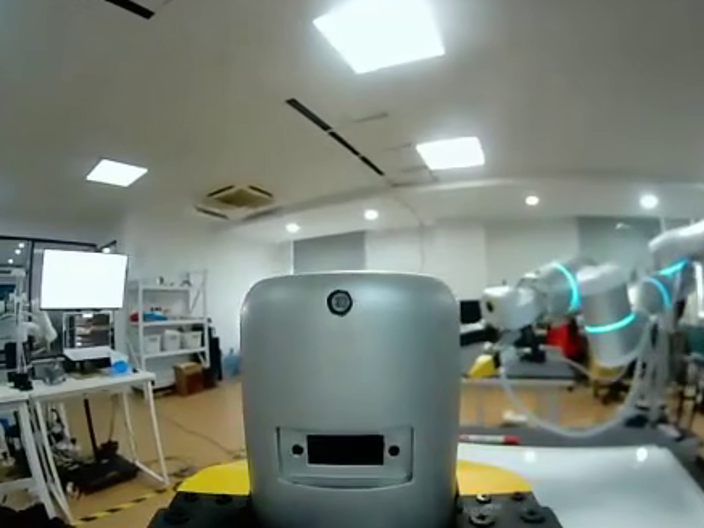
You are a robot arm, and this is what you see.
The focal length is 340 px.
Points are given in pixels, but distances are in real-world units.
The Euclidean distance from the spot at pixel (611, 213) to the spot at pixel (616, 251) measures 1.9 feet.
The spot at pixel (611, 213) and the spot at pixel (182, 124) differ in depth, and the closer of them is the spot at pixel (182, 124).
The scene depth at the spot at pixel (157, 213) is 14.5 feet.
